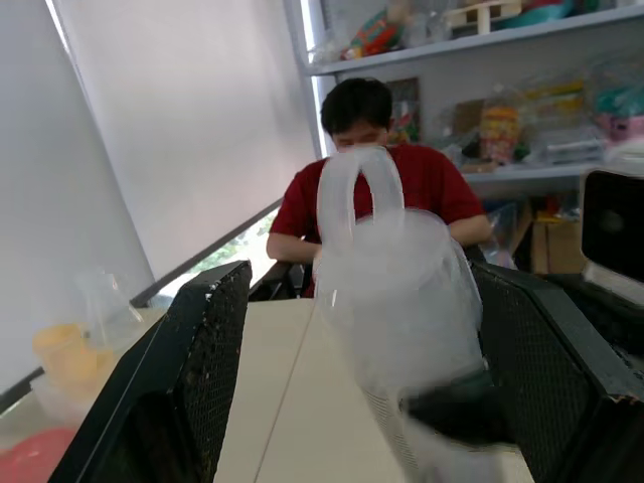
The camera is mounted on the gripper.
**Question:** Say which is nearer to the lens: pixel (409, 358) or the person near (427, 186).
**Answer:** pixel (409, 358)

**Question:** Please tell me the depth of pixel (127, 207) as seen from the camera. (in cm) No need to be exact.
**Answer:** 94

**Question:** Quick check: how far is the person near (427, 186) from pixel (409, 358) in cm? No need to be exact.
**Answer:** 103

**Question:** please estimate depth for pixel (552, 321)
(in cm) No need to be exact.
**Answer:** 7

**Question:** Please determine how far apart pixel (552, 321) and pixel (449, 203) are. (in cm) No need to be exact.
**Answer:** 104

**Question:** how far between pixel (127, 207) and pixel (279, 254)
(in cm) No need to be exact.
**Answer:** 42

